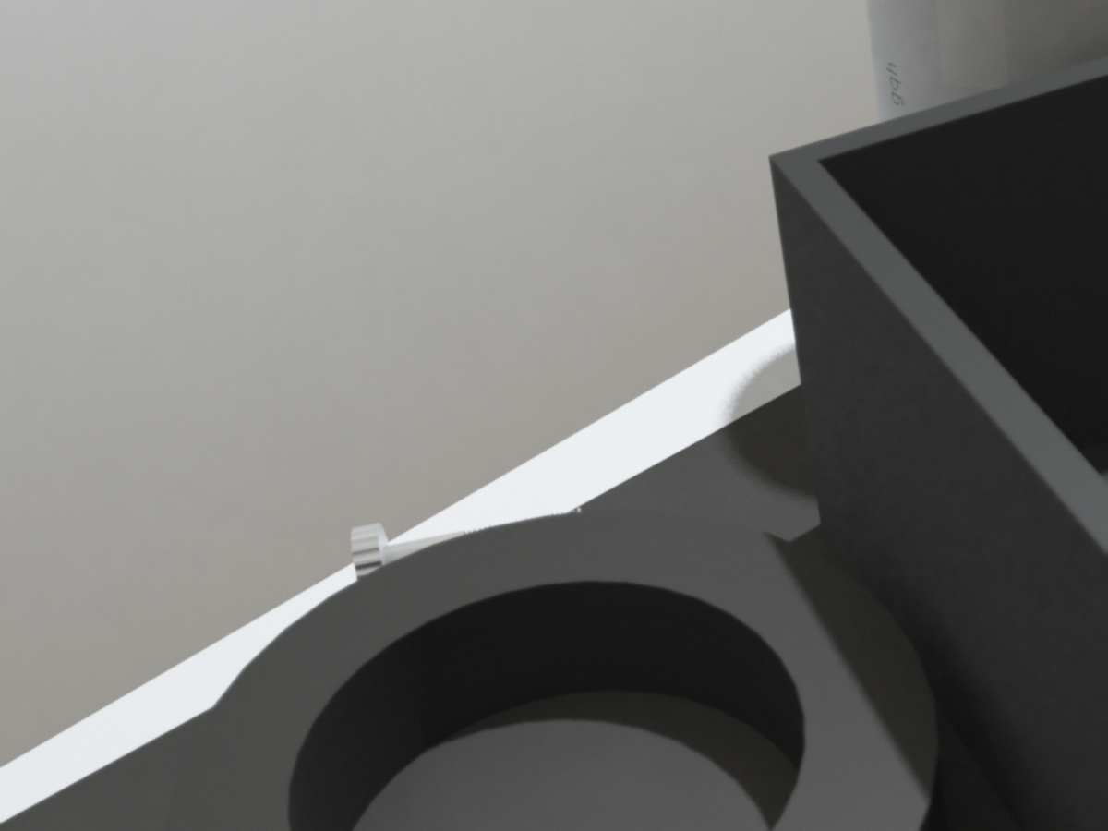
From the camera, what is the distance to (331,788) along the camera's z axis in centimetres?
30.4

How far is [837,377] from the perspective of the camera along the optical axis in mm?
311

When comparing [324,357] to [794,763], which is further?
[324,357]

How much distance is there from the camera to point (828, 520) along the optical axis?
346 mm

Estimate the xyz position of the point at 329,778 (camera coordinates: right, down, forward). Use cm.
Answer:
(-3.5, 5.6, 30.4)

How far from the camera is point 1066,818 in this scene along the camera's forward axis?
0.263 metres

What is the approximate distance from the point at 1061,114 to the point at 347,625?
0.463 ft

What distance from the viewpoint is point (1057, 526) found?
0.232m

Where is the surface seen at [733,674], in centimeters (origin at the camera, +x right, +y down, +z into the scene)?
(2.8, 4.1, 31.0)

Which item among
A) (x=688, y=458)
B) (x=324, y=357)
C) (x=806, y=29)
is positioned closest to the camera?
(x=688, y=458)

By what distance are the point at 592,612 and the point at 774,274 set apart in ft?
2.023

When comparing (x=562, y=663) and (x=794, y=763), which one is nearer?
(x=794, y=763)

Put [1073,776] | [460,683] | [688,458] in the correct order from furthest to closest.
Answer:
[688,458] > [460,683] > [1073,776]

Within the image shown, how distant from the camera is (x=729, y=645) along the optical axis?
30.6cm

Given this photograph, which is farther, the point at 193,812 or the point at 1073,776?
the point at 193,812

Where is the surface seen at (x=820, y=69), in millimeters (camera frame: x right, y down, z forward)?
(121, -157, 887)

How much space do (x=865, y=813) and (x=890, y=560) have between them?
0.060m

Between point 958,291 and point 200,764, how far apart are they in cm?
14.5

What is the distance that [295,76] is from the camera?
0.730 metres

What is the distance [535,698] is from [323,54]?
45.2 cm

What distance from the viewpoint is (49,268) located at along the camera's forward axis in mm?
701

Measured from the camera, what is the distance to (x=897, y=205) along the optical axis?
315 mm

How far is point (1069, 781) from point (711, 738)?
2.80 inches
